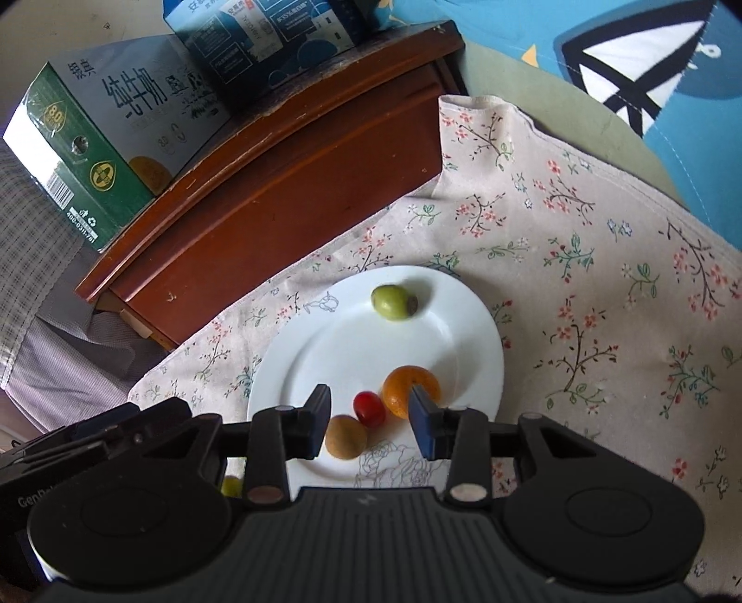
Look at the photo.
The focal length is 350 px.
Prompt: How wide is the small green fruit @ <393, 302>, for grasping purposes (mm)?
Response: 35

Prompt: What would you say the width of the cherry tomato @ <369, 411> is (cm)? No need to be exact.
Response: 2

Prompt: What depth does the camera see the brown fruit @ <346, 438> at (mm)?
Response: 203

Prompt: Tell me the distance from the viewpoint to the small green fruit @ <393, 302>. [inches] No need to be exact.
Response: 10

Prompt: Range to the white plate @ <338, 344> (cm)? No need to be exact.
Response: 28

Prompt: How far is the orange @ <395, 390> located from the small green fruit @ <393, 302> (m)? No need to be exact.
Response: 0.08

